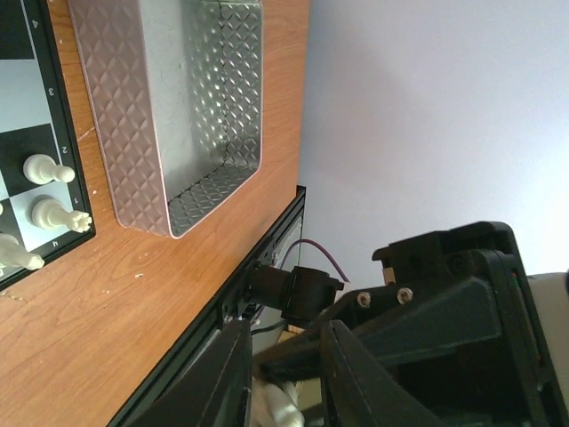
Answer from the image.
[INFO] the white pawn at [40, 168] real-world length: 23 millimeters
